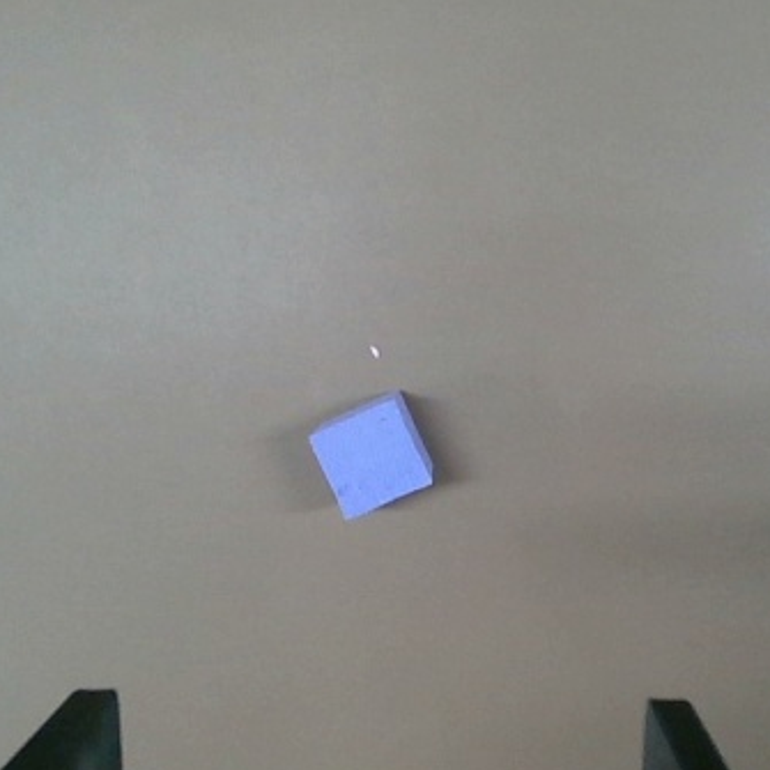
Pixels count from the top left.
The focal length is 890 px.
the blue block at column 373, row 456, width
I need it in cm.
6.4 cm.
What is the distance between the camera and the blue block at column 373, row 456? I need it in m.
0.565 m.
